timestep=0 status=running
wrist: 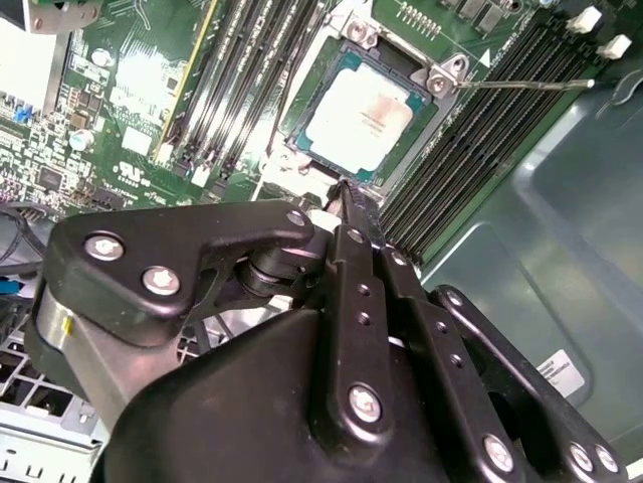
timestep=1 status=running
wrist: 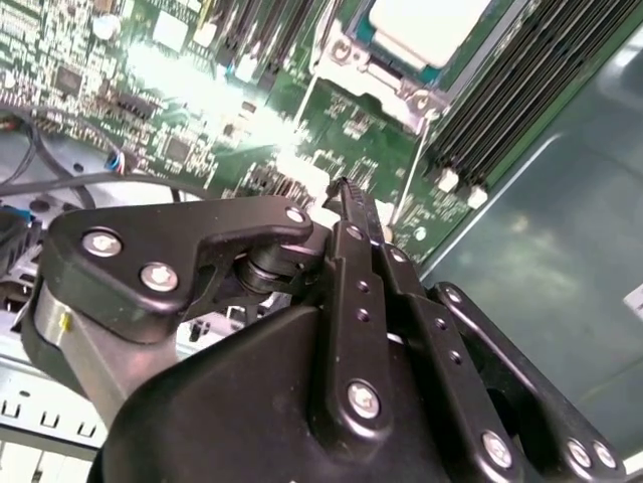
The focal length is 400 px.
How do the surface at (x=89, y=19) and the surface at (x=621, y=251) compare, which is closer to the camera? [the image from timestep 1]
The surface at (x=89, y=19), it seems.

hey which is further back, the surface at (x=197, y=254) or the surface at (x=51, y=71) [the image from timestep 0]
I think the surface at (x=51, y=71).

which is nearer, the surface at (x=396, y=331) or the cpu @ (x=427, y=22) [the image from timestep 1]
The closer one is the surface at (x=396, y=331).

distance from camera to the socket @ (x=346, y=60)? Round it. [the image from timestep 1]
The depth is 19 cm.

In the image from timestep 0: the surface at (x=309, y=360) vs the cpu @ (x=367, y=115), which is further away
The cpu @ (x=367, y=115) is the farther one.

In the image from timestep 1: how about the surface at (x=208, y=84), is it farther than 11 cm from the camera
yes

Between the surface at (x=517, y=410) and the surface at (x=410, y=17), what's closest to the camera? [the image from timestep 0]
Going with the surface at (x=517, y=410).

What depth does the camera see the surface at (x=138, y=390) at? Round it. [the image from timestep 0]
Somewhere near 6 cm.

